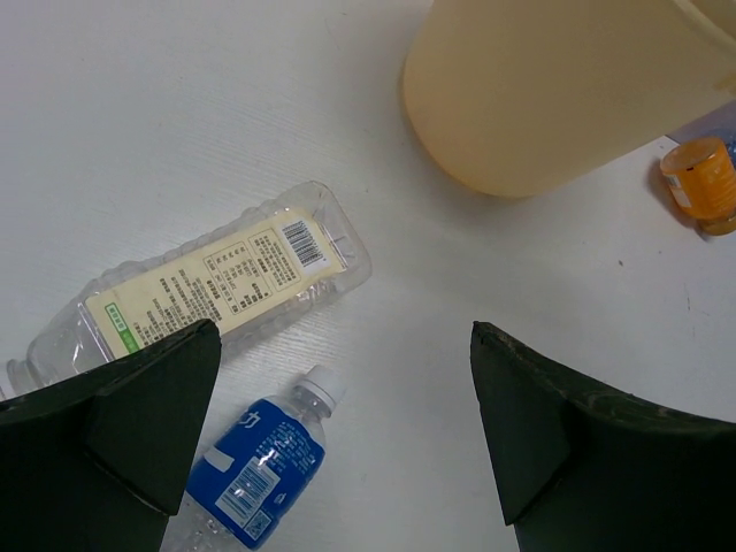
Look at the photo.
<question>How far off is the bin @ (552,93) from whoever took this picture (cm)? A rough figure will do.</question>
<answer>Looks like 31 cm.</answer>
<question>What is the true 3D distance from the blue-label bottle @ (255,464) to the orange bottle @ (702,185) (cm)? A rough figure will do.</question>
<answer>Estimated: 57 cm.</answer>
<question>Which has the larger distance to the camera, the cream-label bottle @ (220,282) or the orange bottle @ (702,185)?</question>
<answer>Probably the orange bottle.</answer>
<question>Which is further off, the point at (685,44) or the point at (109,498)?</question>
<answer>The point at (685,44) is deeper.</answer>
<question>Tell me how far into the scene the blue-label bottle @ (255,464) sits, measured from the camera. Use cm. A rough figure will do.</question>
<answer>The depth is 26 cm.</answer>
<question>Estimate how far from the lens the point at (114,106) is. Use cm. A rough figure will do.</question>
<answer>Roughly 34 cm from the viewpoint.</answer>
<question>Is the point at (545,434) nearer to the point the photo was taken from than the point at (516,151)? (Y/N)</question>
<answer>Y</answer>
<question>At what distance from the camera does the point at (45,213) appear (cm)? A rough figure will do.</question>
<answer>31 cm or so.</answer>
